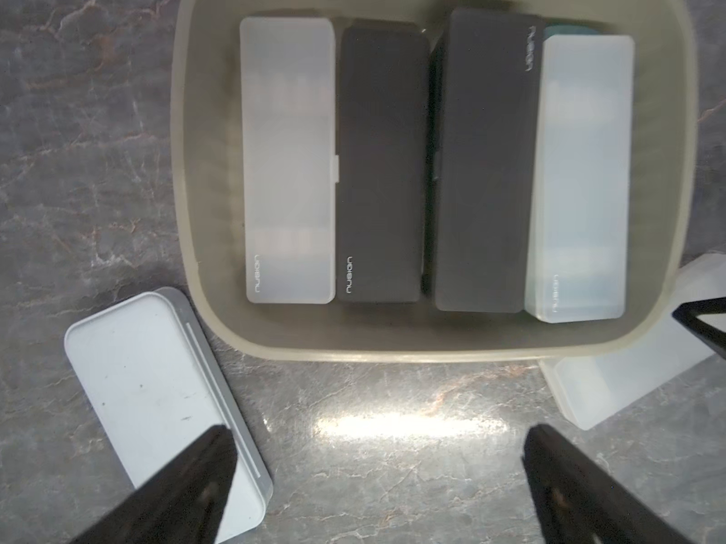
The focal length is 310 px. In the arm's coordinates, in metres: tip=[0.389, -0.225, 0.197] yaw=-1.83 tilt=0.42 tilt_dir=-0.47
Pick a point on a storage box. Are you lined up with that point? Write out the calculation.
Storage box: at (336, 331)
Going straight down, the gripper lands at: (356, 326)
Error right in the image: about -0.016 m
Error up in the image: about -0.003 m
Image right, in the arm's axes = (cos(yaw), sin(yaw)) = (cos(-1.83), sin(-1.83)) = (-0.256, -0.967)
Image up, in the arm's axes = (-sin(yaw), cos(yaw)) = (0.967, -0.256)
Move = error right * image right + error up * image up = -0.016 * (-0.256, -0.967) + (-0.003) * (0.967, -0.256) = (0.001, 0.016) m
Target = tip + move = (0.389, -0.225) + (0.001, 0.016) = (0.390, -0.209) m
Distance to move = sqrt(0.001^2 + 0.016^2) = 0.016 m
Lined up (within 0.02 m)? 0.016 < 0.02, so yes
